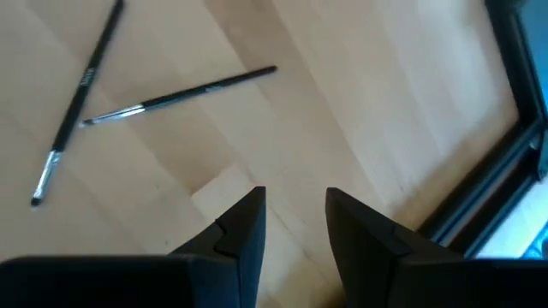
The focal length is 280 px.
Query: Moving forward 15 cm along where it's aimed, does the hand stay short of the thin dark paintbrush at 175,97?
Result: No.
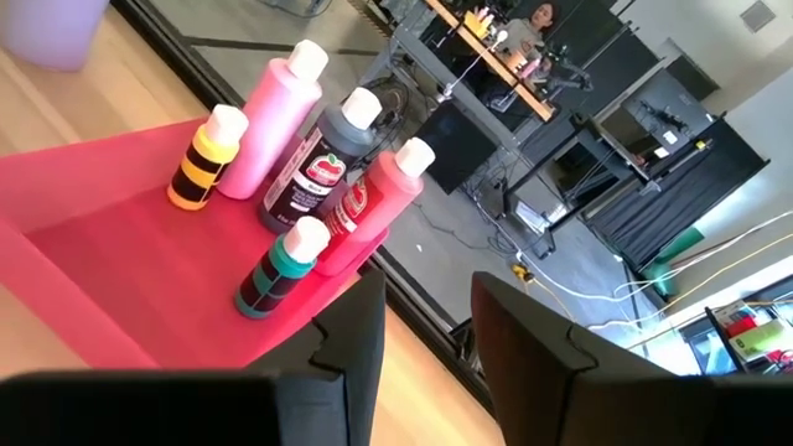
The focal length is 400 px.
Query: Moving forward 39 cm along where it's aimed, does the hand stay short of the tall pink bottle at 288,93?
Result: No.
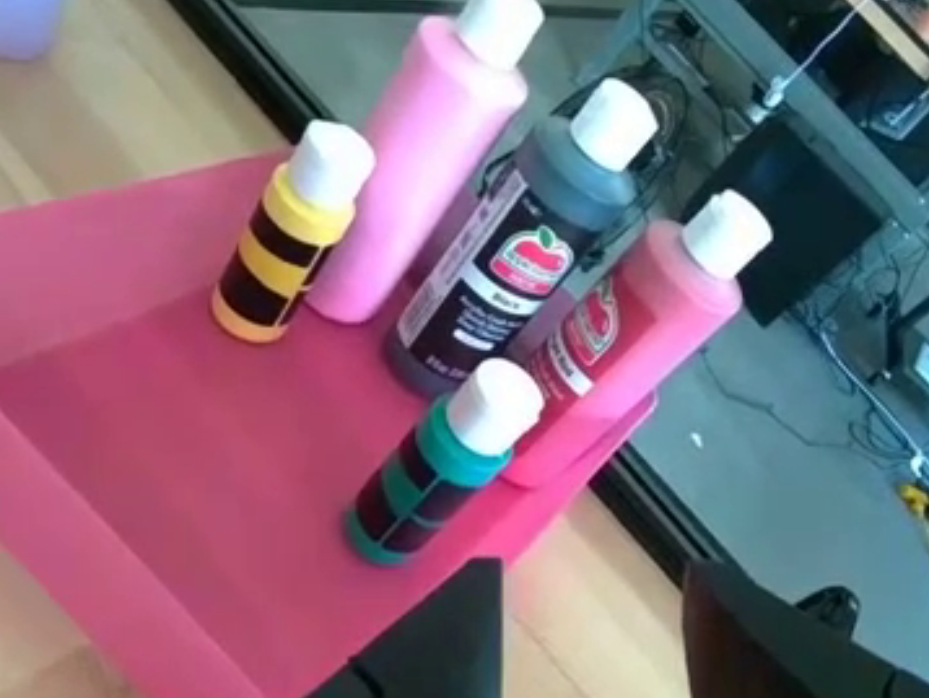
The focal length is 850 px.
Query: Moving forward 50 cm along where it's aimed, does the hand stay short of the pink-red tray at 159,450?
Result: No.
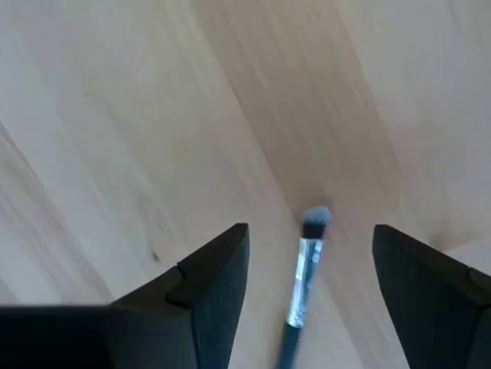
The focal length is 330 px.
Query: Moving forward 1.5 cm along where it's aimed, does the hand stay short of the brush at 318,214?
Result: Yes.
